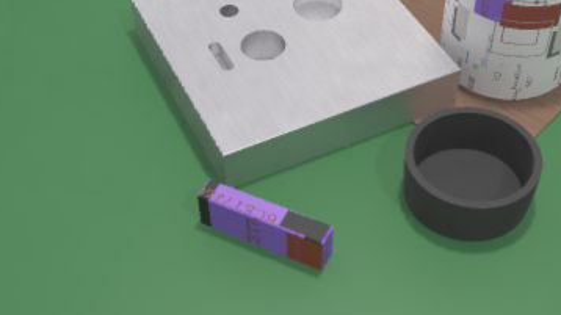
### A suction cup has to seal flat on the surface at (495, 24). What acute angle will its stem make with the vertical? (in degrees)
around 90 degrees

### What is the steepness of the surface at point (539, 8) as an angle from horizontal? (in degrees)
around 90 degrees

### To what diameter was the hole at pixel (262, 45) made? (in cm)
around 2.5 cm

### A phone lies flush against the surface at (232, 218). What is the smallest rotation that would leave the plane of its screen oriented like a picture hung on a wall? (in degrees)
around 1 degree

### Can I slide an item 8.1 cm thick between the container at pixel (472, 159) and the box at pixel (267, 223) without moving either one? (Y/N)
N

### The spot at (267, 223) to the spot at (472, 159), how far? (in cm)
around 12.1 cm

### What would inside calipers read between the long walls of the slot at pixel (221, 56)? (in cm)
around 0.7 cm

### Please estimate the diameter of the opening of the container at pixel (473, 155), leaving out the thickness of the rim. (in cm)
around 5.9 cm

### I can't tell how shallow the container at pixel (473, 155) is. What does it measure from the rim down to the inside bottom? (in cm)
around 2.6 cm

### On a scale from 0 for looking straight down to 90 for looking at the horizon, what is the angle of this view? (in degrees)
around 42 degrees

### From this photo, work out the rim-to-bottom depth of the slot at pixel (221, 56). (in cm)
around 0.8 cm

